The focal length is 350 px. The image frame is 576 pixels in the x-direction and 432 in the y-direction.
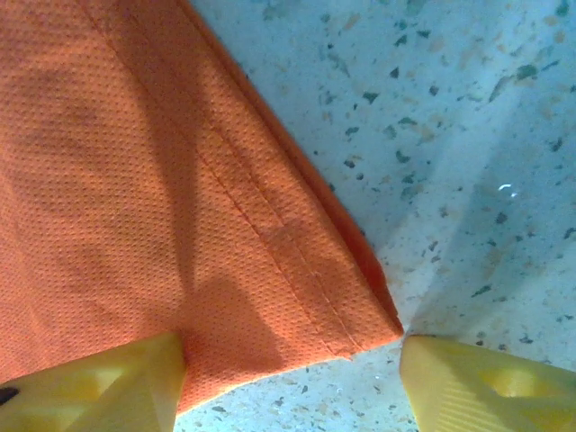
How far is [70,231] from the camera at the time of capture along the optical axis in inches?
3.40

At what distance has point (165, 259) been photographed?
0.288ft

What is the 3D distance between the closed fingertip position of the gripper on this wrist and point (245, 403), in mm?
31

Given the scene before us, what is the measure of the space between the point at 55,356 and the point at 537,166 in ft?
0.424

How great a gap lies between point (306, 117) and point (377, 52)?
0.017 m

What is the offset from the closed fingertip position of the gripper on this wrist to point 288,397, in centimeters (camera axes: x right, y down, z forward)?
(-0.2, 1.8, 1.1)

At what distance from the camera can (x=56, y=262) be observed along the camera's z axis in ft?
0.294

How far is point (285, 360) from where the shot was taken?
9.0 centimetres

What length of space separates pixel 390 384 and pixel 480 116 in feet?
0.235

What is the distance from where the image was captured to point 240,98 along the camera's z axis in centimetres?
7.0

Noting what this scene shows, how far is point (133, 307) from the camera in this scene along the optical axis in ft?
0.304

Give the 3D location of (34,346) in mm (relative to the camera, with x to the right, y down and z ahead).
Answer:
(-75, 37, 102)

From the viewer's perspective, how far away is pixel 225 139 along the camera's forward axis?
2.88 inches

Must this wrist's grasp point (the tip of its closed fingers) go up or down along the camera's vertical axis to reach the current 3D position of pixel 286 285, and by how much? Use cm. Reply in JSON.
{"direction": "up", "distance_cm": 1.9}

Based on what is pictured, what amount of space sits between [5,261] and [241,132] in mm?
77

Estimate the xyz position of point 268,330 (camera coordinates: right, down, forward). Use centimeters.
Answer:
(-0.5, 2.8, 8.9)

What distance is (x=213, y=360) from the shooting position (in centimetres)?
9.4

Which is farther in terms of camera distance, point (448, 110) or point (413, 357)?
point (413, 357)

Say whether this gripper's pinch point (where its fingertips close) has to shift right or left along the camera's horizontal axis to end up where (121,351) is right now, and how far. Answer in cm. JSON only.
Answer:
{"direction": "left", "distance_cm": 3.9}

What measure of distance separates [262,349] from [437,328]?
0.044m

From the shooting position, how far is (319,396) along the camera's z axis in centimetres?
10.2

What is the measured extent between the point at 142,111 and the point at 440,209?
0.216 ft

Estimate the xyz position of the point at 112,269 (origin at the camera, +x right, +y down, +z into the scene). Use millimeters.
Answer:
(-46, 13, 91)
